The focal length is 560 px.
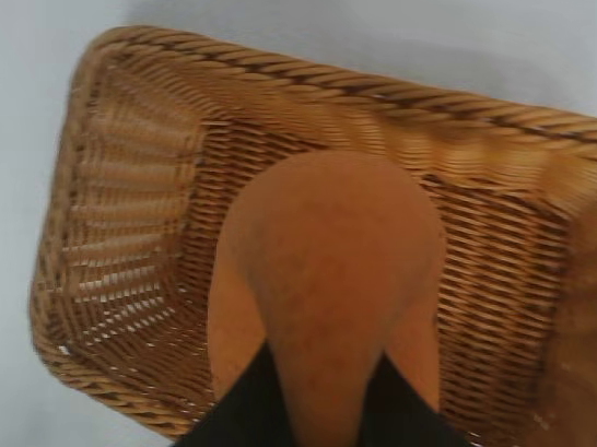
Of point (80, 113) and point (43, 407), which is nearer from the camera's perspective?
point (80, 113)

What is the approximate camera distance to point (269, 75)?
247 mm

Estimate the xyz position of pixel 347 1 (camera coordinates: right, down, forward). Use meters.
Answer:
(0.027, -0.122, 0.306)

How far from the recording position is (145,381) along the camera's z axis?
29.3cm

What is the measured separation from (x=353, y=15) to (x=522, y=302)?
0.176 m

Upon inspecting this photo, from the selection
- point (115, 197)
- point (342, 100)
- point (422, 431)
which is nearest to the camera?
point (422, 431)

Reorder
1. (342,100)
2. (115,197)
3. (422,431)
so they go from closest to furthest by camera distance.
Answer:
(422,431)
(342,100)
(115,197)

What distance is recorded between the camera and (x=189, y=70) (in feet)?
0.895

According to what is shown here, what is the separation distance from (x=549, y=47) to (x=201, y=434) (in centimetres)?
26.3

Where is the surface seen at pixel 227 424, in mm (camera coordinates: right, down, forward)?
(-9, 27, 78)

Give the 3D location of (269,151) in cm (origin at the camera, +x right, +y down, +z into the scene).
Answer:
(-1.6, -4.2, 33.0)

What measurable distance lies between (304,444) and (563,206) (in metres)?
0.220

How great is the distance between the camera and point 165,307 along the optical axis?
352mm

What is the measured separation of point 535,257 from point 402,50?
127mm

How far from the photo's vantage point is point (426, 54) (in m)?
0.291

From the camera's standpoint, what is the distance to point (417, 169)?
288 mm

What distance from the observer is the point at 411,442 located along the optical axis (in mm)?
74

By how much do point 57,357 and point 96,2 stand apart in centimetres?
22.5

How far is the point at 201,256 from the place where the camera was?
0.353 meters

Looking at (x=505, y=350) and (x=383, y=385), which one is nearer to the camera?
(x=383, y=385)

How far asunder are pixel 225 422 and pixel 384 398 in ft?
0.079

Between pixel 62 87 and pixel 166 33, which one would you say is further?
pixel 62 87

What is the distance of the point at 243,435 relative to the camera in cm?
7.5
